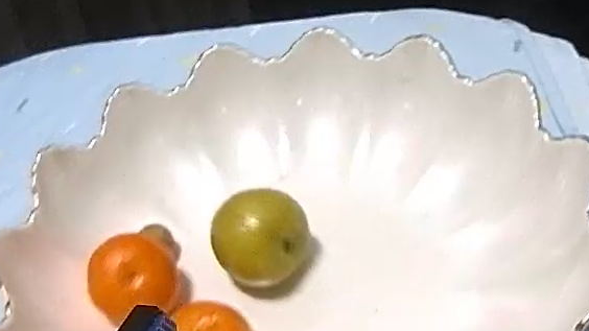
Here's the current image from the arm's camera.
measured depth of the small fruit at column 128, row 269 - 27.7 centimetres.
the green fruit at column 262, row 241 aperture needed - 4.8 centimetres.
